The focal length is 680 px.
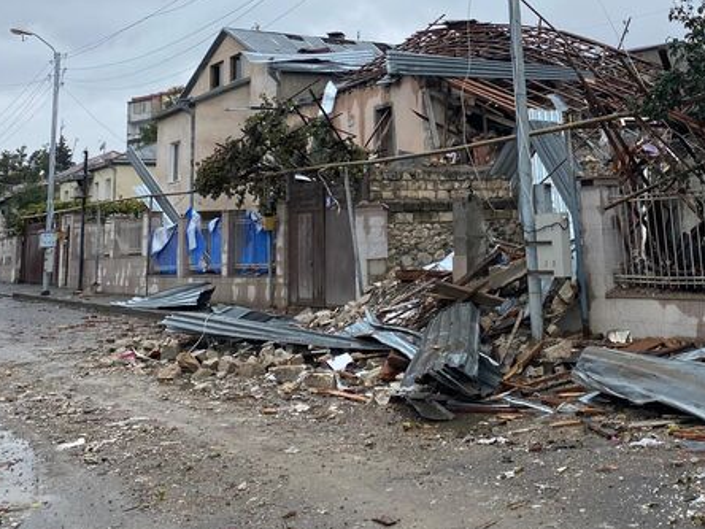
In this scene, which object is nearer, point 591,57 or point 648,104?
point 648,104

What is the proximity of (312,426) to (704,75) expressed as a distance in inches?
247

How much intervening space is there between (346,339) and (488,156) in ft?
28.6

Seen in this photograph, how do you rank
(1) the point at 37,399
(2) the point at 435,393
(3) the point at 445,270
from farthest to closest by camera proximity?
(3) the point at 445,270 > (1) the point at 37,399 > (2) the point at 435,393

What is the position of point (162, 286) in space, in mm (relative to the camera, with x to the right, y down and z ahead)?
(-5919, 694, 21820)

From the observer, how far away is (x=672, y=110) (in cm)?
855

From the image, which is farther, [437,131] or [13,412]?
[437,131]

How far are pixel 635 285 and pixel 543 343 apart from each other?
5.30 ft

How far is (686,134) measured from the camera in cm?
952

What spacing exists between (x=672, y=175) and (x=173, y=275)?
51.8 feet

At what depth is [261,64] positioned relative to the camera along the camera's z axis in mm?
25742

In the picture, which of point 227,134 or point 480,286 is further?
point 227,134

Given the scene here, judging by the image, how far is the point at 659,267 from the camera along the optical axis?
29.2 ft

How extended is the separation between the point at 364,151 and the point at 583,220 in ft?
24.5

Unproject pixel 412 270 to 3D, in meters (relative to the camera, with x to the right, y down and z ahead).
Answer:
(1.17, 0.12, 13.20)

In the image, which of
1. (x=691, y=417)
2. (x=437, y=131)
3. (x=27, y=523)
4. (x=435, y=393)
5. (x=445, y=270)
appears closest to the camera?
(x=27, y=523)

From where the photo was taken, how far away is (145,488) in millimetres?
5403

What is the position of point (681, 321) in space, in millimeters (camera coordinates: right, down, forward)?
(4159, 722, 8361)

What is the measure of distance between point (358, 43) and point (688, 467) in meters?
29.3

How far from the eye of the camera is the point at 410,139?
1887cm

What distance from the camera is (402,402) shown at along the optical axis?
25.0 ft

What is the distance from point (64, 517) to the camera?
486cm

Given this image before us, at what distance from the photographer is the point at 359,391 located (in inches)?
334
